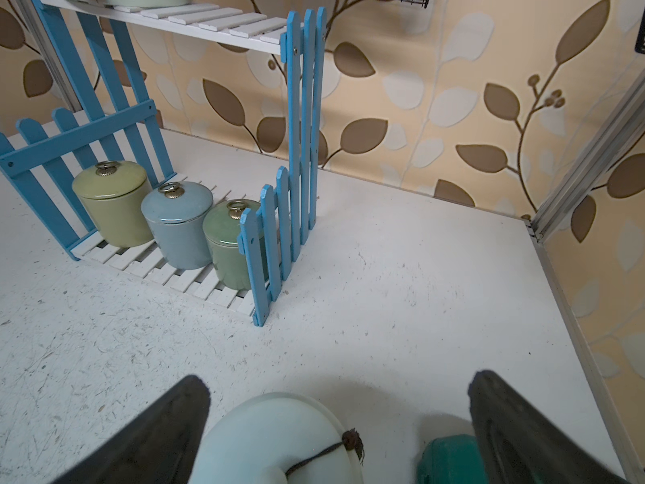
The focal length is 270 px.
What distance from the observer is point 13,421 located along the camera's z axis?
276 millimetres

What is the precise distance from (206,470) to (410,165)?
1.908 ft

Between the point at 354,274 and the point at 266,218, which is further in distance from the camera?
the point at 354,274

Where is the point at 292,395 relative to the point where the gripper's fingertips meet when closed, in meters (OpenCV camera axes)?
(-0.027, 0.057, 0.108)

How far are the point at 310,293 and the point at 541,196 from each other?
20.73 inches

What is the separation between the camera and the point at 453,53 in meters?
0.458

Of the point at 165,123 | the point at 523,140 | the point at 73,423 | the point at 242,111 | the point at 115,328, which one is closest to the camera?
the point at 73,423

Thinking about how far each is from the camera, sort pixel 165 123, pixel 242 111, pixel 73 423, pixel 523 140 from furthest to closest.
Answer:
1. pixel 165 123
2. pixel 242 111
3. pixel 523 140
4. pixel 73 423

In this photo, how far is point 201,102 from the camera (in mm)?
630

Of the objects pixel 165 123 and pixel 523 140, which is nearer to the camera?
pixel 523 140

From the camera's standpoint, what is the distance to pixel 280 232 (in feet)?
1.165

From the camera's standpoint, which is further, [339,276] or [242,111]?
[242,111]

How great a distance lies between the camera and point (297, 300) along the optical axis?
1.279 ft

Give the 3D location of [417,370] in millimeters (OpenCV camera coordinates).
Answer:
(119, 148, 335)

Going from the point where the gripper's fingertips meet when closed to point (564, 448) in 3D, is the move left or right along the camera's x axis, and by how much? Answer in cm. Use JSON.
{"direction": "right", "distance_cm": 5.1}

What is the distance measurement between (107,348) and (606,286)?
27.84 inches

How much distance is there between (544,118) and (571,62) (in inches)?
3.29

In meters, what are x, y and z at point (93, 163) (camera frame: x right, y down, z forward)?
(-0.325, -0.104, 0.400)

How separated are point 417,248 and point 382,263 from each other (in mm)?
81

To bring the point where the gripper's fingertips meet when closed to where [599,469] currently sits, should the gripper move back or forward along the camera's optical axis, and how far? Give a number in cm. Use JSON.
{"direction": "back", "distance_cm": 4.0}

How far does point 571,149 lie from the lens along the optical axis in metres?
0.486

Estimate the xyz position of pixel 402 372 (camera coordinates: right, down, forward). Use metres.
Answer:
(0.099, 0.149, 0.331)

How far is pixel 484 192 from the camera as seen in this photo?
0.582 meters

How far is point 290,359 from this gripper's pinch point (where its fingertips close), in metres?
0.255

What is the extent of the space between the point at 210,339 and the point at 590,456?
0.352 meters

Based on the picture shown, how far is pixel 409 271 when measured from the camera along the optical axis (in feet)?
1.458

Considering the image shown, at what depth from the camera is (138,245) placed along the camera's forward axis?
1.343ft
